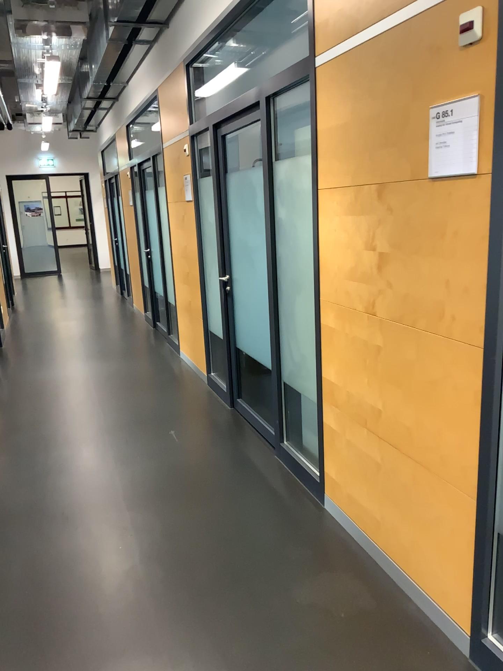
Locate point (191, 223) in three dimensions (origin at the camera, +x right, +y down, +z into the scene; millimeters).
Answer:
(-500, -890, 4707)

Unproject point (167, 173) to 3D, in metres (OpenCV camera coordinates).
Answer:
(-0.73, -1.37, 4.93)

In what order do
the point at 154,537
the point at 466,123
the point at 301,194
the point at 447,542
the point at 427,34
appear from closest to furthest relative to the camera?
the point at 466,123
the point at 427,34
the point at 447,542
the point at 154,537
the point at 301,194

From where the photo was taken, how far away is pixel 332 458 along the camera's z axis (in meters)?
2.71

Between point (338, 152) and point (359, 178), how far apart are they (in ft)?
0.64

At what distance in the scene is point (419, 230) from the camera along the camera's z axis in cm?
185

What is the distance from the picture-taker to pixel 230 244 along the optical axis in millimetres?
3912

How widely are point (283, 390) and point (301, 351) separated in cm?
94

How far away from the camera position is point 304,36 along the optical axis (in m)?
2.45

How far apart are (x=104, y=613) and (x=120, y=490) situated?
94 cm

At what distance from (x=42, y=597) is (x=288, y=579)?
0.99 meters

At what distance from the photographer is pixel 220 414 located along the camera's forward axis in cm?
409

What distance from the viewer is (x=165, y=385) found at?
186 inches

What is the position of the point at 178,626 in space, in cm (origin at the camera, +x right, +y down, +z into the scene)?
(-27, 111, 206)

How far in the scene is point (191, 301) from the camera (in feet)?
16.4

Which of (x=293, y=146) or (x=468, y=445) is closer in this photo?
(x=468, y=445)

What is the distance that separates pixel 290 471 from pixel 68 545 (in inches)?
48.8

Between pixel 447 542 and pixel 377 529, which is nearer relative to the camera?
pixel 447 542

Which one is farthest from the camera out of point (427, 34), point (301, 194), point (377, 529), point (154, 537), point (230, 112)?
point (230, 112)

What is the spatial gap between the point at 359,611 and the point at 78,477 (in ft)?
5.90

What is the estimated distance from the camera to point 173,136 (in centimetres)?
472

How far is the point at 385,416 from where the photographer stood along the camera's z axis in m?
2.19

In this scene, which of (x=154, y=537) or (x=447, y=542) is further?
(x=154, y=537)
